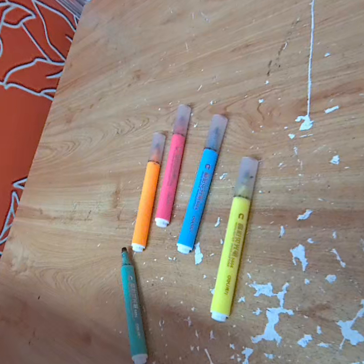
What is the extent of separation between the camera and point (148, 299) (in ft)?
1.191

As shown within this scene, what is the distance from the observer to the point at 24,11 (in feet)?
2.514

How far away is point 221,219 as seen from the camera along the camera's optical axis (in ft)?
1.126

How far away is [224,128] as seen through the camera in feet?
1.246

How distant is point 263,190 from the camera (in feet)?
1.065

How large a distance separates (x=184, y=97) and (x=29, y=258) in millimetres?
355

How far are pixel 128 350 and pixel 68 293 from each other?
0.475 feet

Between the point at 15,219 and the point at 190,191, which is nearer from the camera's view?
the point at 190,191

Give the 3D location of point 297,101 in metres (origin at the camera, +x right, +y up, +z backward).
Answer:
(0.097, 0.064, -0.340)

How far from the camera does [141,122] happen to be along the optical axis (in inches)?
19.43

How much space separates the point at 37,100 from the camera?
2.541 feet

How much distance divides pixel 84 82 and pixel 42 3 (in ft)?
0.856

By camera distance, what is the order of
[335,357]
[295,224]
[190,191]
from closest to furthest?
[335,357] → [295,224] → [190,191]

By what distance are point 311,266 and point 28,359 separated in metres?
0.402

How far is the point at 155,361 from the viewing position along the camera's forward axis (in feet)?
1.069

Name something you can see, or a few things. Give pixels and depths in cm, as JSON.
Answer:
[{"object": "green pen", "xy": [132, 307], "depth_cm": 35.6}]

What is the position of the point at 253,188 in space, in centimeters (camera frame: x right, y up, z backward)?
(6.0, -0.7, -32.7)

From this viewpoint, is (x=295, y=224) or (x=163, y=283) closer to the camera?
(x=295, y=224)
